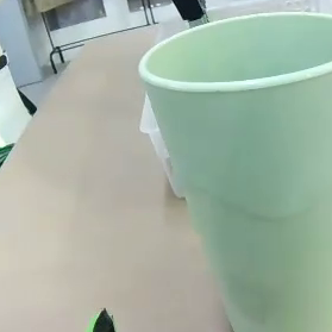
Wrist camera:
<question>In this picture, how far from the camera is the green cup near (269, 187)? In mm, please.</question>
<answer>137</answer>
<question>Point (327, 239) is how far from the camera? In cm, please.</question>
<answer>16</answer>
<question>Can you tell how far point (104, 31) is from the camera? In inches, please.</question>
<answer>157</answer>
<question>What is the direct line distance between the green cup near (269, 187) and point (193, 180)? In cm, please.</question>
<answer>3</answer>
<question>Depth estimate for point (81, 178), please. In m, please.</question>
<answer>0.42</answer>
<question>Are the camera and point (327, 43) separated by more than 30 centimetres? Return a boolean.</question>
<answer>False</answer>
